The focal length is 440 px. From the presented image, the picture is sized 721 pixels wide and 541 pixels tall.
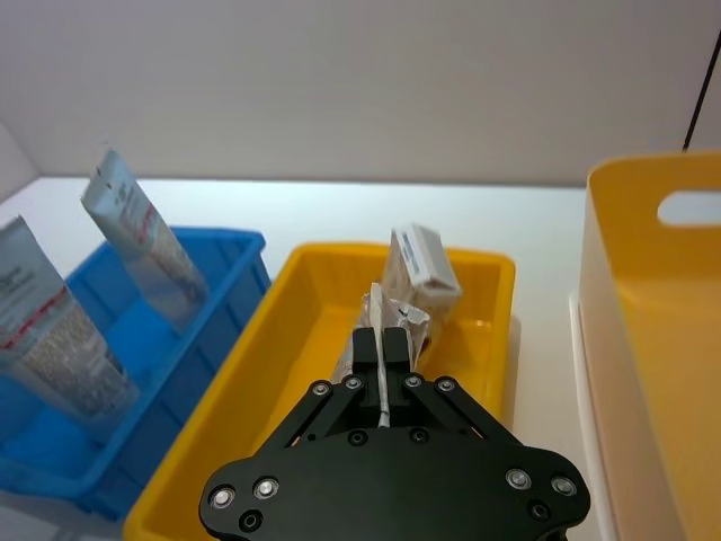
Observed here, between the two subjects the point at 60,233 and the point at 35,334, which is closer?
the point at 35,334

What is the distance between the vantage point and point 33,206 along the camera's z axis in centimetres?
67.4

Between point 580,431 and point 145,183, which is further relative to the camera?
point 145,183

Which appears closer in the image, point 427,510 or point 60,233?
point 427,510

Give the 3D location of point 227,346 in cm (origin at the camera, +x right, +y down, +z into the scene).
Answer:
(-11.2, 6.3, 36.5)

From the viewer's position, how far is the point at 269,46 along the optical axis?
476 mm

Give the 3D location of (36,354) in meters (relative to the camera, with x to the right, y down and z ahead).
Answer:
(-0.205, 0.053, 0.276)

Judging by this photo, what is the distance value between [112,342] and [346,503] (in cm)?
39.8

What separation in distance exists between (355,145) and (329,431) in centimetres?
44.7

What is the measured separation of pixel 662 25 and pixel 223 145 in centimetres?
49.2

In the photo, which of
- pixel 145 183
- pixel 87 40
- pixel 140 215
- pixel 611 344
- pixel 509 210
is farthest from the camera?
pixel 145 183

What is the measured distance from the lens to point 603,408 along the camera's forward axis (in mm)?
269

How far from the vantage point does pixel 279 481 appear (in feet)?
0.355

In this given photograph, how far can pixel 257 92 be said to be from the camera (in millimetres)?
520

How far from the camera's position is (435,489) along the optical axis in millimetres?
104

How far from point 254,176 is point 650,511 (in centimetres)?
56.0

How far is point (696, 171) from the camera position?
11.96 inches

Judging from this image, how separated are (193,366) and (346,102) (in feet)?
1.082

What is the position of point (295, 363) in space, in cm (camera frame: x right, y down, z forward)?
(-5.6, 7.8, 37.0)

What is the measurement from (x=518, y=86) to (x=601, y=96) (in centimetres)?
7.6

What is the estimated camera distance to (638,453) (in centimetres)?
19.3

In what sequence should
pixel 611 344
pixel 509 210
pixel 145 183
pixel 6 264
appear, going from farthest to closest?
pixel 145 183 → pixel 509 210 → pixel 6 264 → pixel 611 344

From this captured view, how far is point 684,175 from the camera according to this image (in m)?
0.306
